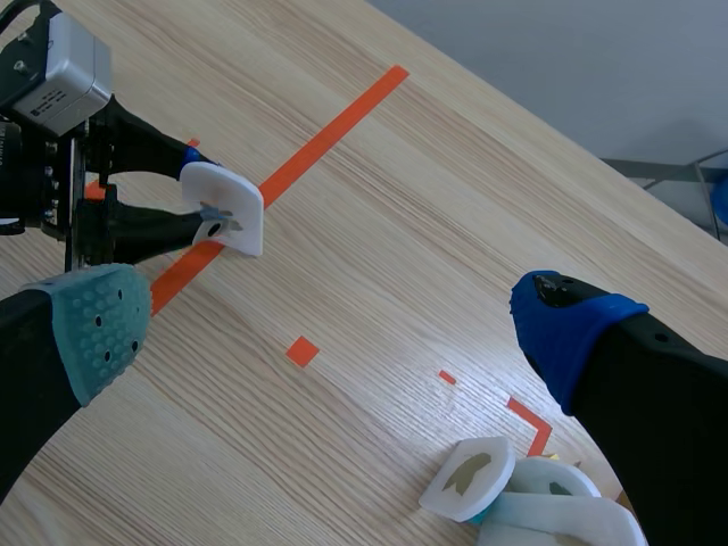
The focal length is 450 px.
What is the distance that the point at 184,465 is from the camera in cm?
30.4

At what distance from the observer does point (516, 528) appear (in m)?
0.28

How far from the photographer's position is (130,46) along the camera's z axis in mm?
434

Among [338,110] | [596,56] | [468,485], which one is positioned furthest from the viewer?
[596,56]

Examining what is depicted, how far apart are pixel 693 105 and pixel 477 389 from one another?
4.604 ft

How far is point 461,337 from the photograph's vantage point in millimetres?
392

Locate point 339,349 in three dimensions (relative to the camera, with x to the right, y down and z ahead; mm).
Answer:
(-26, 64, 362)

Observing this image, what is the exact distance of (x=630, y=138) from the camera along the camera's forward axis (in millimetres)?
1448

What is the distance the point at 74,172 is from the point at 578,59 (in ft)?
4.20

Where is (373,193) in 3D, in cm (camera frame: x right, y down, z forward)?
(0.2, -7.4, 43.1)

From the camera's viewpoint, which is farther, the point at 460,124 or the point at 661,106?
the point at 661,106

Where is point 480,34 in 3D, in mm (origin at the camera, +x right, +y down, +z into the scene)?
(274, -592, 1105)

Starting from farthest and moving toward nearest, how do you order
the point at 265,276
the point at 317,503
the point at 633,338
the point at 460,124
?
the point at 460,124 > the point at 265,276 > the point at 317,503 > the point at 633,338

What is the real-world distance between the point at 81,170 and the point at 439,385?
0.29 meters

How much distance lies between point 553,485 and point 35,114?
1.212ft

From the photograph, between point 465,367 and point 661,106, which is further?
point 661,106

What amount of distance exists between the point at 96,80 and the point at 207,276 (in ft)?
0.59

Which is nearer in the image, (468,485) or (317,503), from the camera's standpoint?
(468,485)

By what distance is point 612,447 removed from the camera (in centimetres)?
8.3

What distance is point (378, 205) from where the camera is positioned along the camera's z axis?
1.401 ft

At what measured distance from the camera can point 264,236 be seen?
1.267 feet

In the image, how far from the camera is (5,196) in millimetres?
222

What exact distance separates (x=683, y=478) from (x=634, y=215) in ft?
1.69
